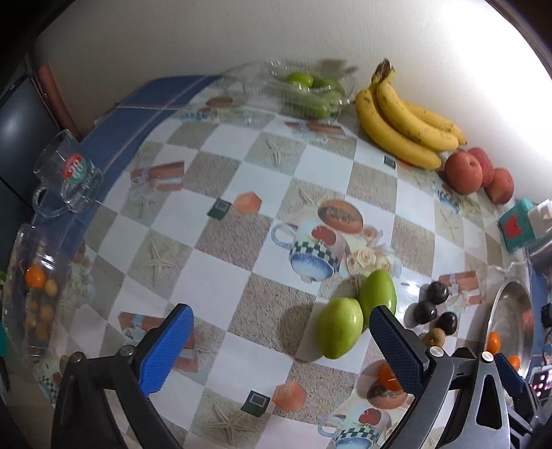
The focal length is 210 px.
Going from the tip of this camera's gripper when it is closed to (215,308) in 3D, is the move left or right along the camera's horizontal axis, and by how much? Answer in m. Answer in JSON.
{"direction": "left", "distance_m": 0.061}

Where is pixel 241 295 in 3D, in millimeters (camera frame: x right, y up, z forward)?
(-36, -49, 194)

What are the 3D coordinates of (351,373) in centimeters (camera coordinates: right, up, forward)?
(6.8, -12.5, 16.8)

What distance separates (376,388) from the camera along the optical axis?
0.525 ft

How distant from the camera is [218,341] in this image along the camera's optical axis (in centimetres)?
17.6

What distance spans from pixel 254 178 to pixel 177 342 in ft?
0.66

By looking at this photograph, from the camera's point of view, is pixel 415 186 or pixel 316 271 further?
pixel 415 186

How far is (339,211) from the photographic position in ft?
0.76

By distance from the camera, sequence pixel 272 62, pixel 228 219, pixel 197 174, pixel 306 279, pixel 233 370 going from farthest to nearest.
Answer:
pixel 272 62
pixel 197 174
pixel 228 219
pixel 306 279
pixel 233 370

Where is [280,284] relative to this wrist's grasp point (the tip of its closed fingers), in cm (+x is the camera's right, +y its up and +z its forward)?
(0.1, -0.5, 6.9)

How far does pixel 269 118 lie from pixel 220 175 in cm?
13.4

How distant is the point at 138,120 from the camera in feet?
0.99

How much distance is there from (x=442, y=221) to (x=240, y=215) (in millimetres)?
271

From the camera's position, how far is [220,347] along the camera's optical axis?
173mm

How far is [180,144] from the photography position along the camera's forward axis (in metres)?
0.26

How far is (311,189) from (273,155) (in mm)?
69

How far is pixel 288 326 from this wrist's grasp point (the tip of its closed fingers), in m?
0.07

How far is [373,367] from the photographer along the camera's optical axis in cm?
16.9

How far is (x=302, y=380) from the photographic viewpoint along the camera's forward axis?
0.17 metres

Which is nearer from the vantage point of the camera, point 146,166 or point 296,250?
point 296,250

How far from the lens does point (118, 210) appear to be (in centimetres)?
22.3

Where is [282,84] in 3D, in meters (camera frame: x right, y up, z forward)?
(0.004, 0.240, 0.255)

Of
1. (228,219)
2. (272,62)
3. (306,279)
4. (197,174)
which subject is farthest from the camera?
(272,62)

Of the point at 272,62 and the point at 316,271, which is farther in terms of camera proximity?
the point at 272,62

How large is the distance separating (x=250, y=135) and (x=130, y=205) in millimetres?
190

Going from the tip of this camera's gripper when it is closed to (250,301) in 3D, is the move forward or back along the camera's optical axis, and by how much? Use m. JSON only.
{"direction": "forward", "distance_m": 0.062}
